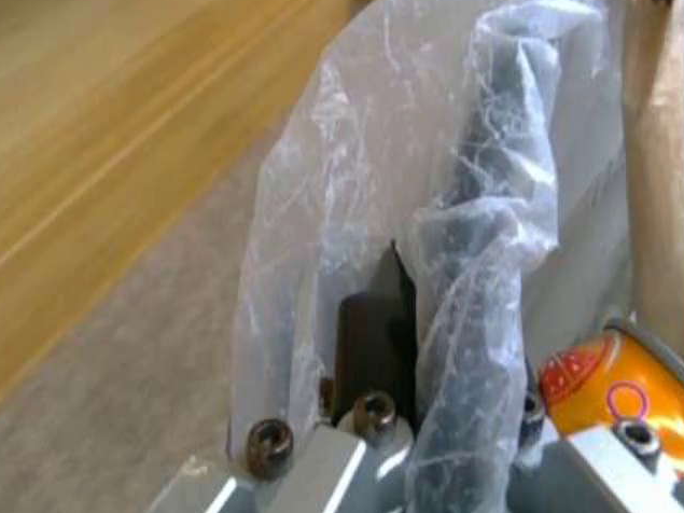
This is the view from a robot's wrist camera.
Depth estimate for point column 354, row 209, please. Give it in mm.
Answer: I'd say 145 millimetres.
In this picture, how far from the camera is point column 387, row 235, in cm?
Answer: Point column 387, row 235 sits about 14.1 centimetres away.
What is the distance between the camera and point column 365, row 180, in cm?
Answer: Its depth is about 14.5 centimetres.
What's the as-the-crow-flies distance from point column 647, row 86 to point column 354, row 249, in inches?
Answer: It's about 3.5 inches.
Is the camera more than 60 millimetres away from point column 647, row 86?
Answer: yes
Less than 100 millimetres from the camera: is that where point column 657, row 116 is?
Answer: no
